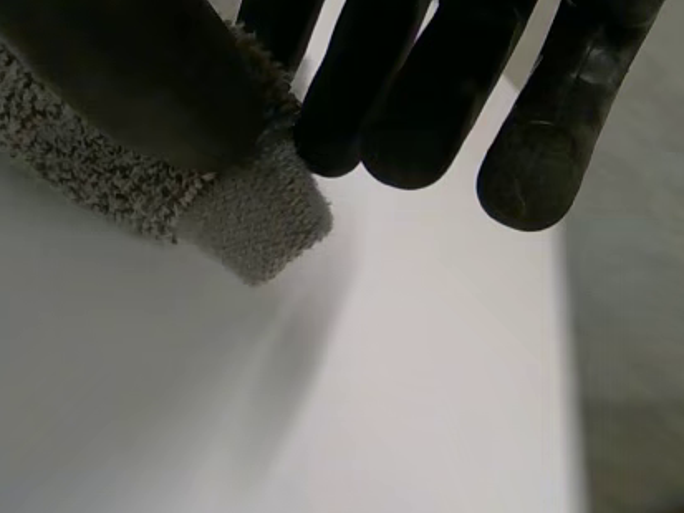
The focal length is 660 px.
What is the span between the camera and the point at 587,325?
0.775 meters

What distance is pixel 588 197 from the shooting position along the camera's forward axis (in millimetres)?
689

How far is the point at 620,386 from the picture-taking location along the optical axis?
2.657 ft

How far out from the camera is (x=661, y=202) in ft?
2.206

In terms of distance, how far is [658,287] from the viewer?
72.5 centimetres

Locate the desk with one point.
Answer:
(48, 412)

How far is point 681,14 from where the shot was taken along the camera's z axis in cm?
57.4

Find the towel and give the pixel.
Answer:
[247,207]

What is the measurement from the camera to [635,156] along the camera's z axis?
2.143 ft

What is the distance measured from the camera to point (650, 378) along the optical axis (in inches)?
31.22
